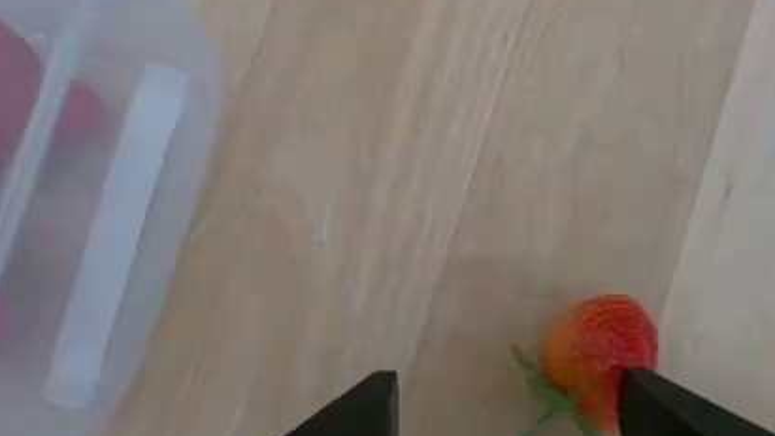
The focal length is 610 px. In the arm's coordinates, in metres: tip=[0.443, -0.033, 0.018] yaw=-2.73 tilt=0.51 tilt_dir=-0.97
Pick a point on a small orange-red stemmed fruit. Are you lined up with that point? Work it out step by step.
Small orange-red stemmed fruit: pixel (596, 348)
Going straight down, the gripper lands at: (509, 390)
Offset right in the image ≈ 0.018 m
Offset up in the image ≈ 0.009 m
Image right, in the arm's axes = (cos(yaw), sin(yaw)) = (cos(-2.73), sin(-2.73)) = (-0.916, -0.400)
Image up, in the arm's axes = (-sin(yaw), cos(yaw)) = (0.400, -0.916)
Move = offset right × image right + offset up × image up = 0.018 × (-0.916, -0.400) + 0.009 × (0.400, -0.916) = (-0.013, -0.015) m
Target = tip + move = (0.443, -0.033) + (-0.013, -0.015) = (0.430, -0.048) m
Length of the move = √((-0.013)² + (-0.015)²) = 0.01985 m
Lined up (within 0.02 m)? 0.01985 < 0.02, so yes
